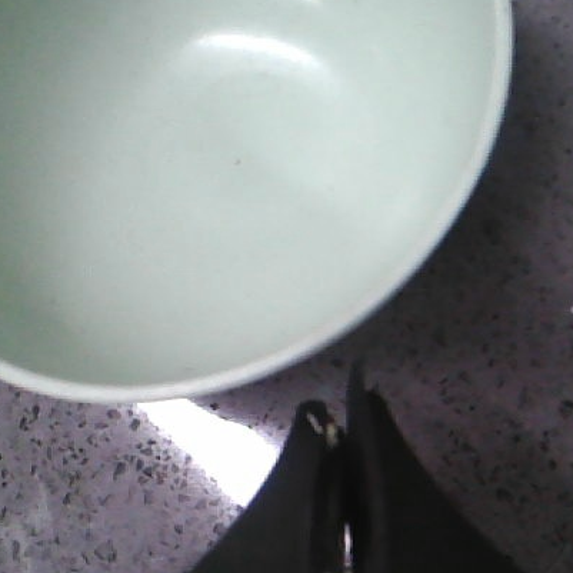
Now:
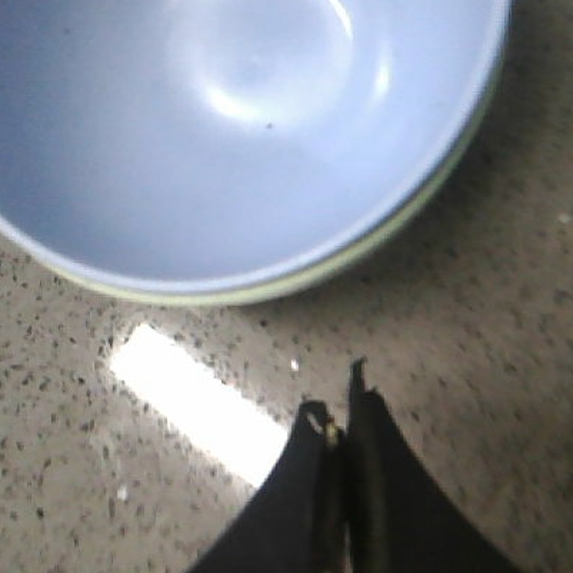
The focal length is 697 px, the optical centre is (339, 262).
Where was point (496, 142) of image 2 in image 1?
[498, 210]
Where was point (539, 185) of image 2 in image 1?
[546, 264]
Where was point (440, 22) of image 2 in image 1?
[439, 70]
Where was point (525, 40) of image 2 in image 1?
[537, 94]
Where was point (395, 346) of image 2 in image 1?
hidden
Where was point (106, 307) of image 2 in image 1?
hidden
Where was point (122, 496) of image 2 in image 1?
out of view
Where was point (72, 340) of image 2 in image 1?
out of view
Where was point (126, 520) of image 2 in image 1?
out of view
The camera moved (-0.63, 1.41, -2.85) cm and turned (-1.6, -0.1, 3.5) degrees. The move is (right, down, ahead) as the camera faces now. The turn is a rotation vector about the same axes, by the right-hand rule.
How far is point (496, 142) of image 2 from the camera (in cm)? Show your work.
Match in image 1: (498, 210)
Lens distortion: small
Corrected for the turn = (498, 210) rotated by (1.6, 0.1, -3.5) degrees = (496, 181)
Disparity in y = 181 - 142 = 39 px
Pixels from centre = 181 - 262 = -81 px
Depth = (focal length * move down - pixels from centre * move ahead) / disparity = (697 * 1.41 - (-81) * (-2.85)) / 39 = (982.77 - 230.85) / 39 = 751.92 / 39 = 19.3 cm
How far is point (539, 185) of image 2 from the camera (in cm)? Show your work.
Match in image 1: (546, 264)
Lens distortion: small
Corrected for the turn = (546, 264) rotated by (1.6, 0.1, -3.5) degrees = (547, 232)
Disparity in y = 232 - 185 = 47 px
Pixels from centre = 232 - 262 = -30 px
Depth = (focal length * move down - pixels from centre * move ahead) / disparity = (697 * 1.41 - (-30) * (-2.85)) / 47 = (982.77 - 85.5) / 47 = 897.27 / 47 = 19.1 cm
